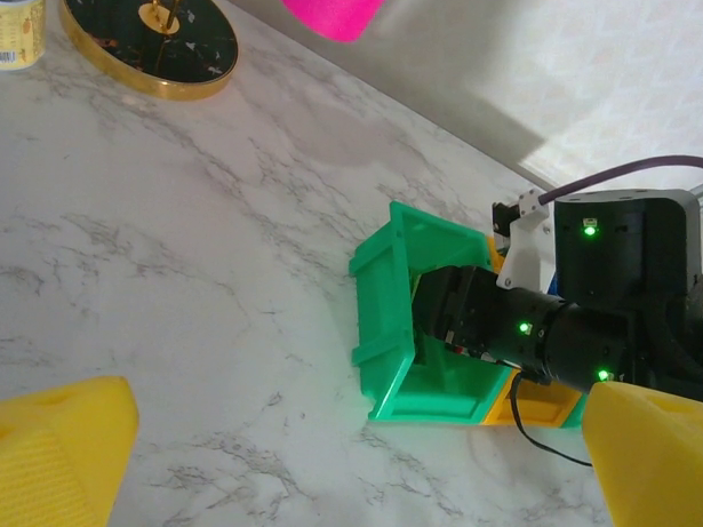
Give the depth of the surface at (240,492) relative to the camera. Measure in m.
roughly 0.305 m

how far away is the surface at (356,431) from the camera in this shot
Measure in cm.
roughly 37.2 cm

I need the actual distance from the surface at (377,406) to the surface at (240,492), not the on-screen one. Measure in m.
roughly 0.116 m

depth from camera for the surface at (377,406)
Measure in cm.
roughly 35.2 cm

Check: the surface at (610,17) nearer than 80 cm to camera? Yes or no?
yes

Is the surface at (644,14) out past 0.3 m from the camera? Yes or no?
yes

